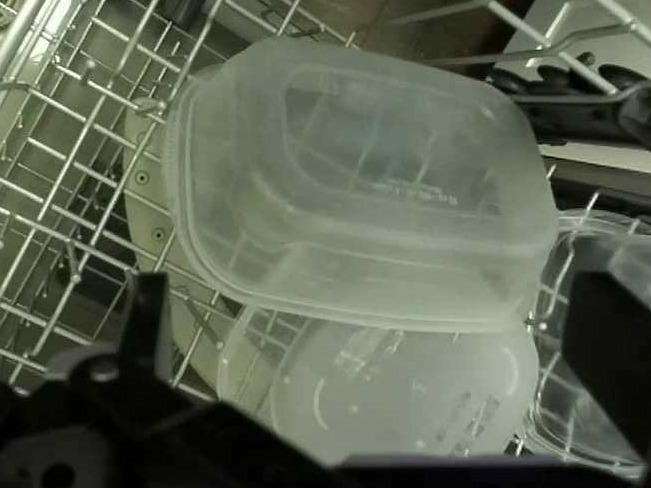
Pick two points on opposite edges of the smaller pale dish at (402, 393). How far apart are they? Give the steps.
True span ≈ 17.5 cm
Edge pixels: (215, 380), (531, 400)
Apparent span = √((531 − 215)² + (400 − 380)²) = 317 px
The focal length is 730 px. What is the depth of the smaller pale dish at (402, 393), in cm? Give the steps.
Depth = focal length × true span / apparent span = 730 × 17.5 / 317 = 40.3 cm
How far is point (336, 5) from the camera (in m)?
0.906
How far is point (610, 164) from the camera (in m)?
0.461
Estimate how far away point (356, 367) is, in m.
0.378
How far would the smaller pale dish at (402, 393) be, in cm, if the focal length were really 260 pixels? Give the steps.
Depth = focal length × true span / apparent span = 260 × 17.5 / 317 = 14.4 cm
